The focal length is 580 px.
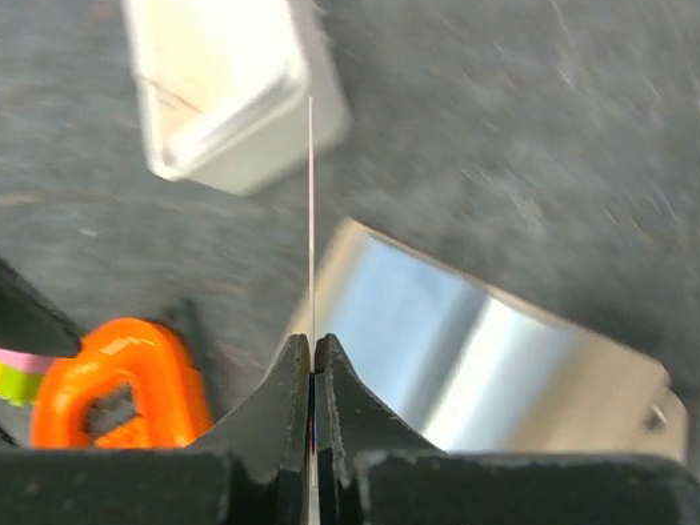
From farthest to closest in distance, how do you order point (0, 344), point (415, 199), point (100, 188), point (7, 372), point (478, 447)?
point (100, 188) > point (7, 372) > point (415, 199) > point (478, 447) > point (0, 344)

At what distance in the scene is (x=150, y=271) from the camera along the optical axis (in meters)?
0.372

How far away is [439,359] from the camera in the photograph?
24.9 cm

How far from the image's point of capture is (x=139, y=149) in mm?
407

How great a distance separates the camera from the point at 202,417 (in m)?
0.302

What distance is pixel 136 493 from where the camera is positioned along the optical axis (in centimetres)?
3.1

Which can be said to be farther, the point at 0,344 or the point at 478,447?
the point at 478,447

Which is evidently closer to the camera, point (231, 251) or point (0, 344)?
point (0, 344)

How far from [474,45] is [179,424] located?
244 millimetres

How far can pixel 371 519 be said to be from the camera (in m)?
0.031

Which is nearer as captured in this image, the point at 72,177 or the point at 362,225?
the point at 362,225

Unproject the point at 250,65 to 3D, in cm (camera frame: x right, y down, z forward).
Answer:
(-6.4, -12.5, 36.7)

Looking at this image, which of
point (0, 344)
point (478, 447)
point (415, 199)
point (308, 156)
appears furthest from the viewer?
point (308, 156)

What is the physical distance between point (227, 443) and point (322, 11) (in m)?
0.324

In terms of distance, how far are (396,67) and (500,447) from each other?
20.0cm

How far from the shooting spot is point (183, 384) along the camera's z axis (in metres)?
0.304

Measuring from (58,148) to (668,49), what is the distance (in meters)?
0.427

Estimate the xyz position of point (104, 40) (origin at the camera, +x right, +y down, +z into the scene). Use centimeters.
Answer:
(-20.0, -18.0, 46.2)

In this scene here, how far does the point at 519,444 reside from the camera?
0.228m

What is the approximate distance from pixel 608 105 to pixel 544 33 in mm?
50

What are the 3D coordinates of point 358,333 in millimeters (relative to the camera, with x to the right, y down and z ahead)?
(3, 33, 269)

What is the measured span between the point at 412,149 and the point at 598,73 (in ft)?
0.292

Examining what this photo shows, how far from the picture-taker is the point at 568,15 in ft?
0.899
